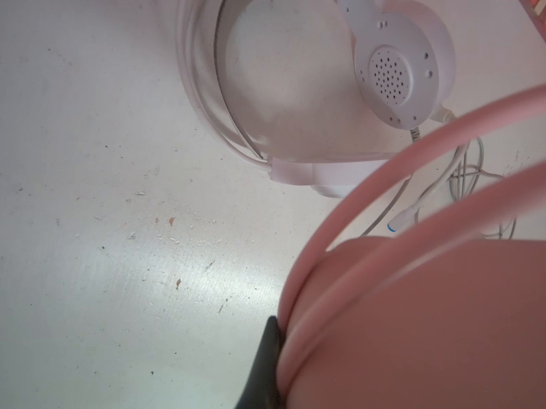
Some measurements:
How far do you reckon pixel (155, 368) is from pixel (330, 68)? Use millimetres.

356 mm

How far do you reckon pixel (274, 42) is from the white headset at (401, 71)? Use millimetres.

117 mm

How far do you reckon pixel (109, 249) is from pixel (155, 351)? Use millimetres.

118 mm

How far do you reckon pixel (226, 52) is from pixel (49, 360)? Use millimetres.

307 mm

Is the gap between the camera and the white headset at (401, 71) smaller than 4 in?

No

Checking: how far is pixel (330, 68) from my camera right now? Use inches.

9.4 in

